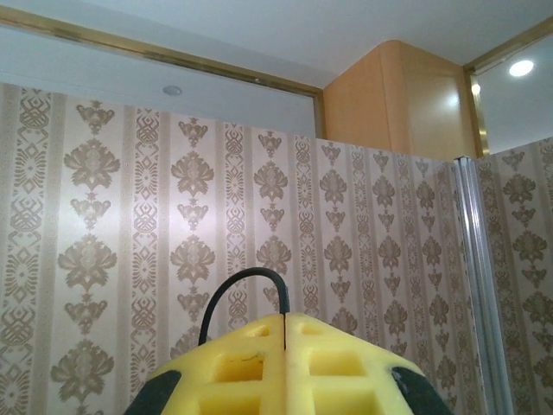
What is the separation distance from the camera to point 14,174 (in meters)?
0.420

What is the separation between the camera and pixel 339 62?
2.299 metres

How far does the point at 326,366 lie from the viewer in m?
0.073

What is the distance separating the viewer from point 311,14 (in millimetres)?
1859

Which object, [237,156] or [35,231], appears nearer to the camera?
[35,231]

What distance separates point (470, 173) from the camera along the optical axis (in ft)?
2.834

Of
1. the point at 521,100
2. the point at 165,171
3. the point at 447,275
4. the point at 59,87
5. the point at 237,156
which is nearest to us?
the point at 165,171

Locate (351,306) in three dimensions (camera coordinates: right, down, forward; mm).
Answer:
(138, 190, 648)

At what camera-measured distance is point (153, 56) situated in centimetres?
207.6

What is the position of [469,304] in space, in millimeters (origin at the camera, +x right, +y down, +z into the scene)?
(470, 239, 824)

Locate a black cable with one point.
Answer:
[226,286]

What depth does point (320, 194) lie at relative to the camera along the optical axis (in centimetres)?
65.8

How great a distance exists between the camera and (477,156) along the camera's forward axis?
7.461 ft

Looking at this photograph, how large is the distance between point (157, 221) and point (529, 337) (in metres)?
0.828

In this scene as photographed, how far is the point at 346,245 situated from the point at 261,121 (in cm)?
187.3

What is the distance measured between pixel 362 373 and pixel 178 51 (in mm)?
2413

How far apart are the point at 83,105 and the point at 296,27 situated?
1.782m

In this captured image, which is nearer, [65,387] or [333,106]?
[65,387]
